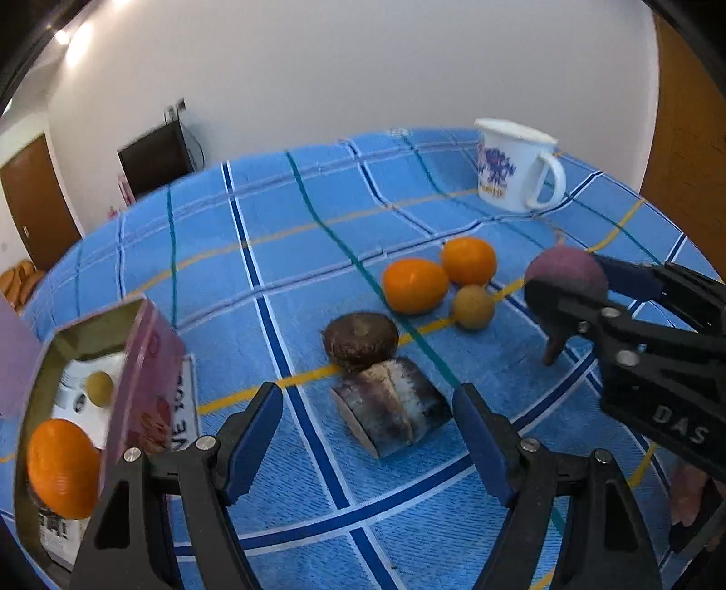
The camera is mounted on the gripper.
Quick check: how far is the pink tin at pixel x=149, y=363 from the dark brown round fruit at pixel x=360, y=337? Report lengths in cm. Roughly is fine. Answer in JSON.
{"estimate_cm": 12}

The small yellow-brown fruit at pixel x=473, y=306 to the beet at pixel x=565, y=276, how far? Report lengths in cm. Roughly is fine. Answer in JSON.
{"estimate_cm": 6}

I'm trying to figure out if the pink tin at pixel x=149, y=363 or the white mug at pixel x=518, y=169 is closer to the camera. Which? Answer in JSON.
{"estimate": "pink tin"}

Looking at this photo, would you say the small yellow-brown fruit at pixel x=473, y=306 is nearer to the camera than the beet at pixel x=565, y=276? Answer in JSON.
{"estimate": false}

